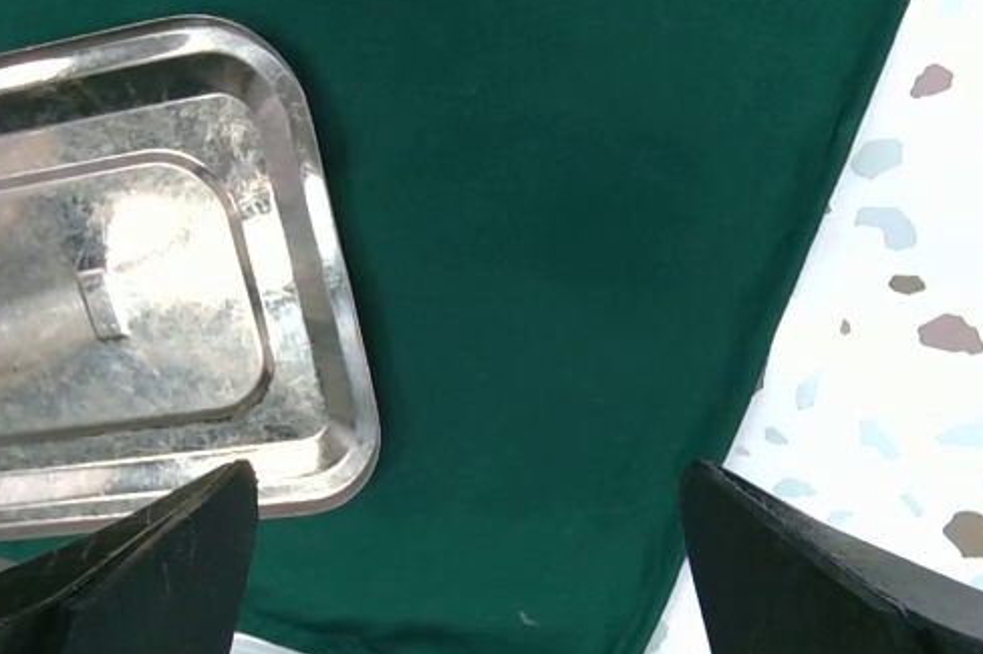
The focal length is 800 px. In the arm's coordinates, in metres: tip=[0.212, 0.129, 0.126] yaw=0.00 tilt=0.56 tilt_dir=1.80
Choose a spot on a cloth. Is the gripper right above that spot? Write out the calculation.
Cloth: pixel (591, 95)
Where the gripper would land: (524, 324)
Gap right in the image ≈ 0.019 m
Gap up in the image ≈ 0.071 m
Image right, in the arm's axes = (cos(yaw), sin(yaw)) = (cos(0.00), sin(0.00)) = (1.000, 0.000)
Image up, in the arm's axes = (-sin(yaw), cos(yaw)) = (0.000, 1.000)
Move = gap right * image right + gap up * image up = 0.019 * (1.000, 0.000) + 0.071 * (0.000, 1.000) = (0.019, 0.071) m
New position = tip + move = (0.212, 0.129) + (0.019, 0.071) = (0.231, 0.200) m
Distance to move = sqrt(0.019^2 + 0.071^2) = 0.073 m
Lined up (within 0.02 m)? 0.073 >= 0.02, so no
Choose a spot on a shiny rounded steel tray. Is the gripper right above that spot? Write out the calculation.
Shiny rounded steel tray: pixel (85, 296)
Where the gripper would land: (524, 324)
Gap right in the image ≈ -0.151 m
Gap up in the image ≈ 0.006 m
Image right, in the arm's axes = (cos(yaw), sin(yaw)) = (cos(0.00), sin(0.00)) = (1.000, 0.000)
Image up, in the arm's axes = (-sin(yaw), cos(yaw)) = (0.000, 1.000)
Move = gap right * image right + gap up * image up = -0.151 * (1.000, 0.000) + 0.006 * (0.000, 1.000) = (-0.151, 0.006) m
New position = tip + move = (0.212, 0.129) + (-0.151, 0.006) = (0.061, 0.135) m
Distance to move = sqrt((-0.151)^2 + 0.006^2) = 0.151 m
Lined up (within 0.02 m)? 0.151 >= 0.02, so no
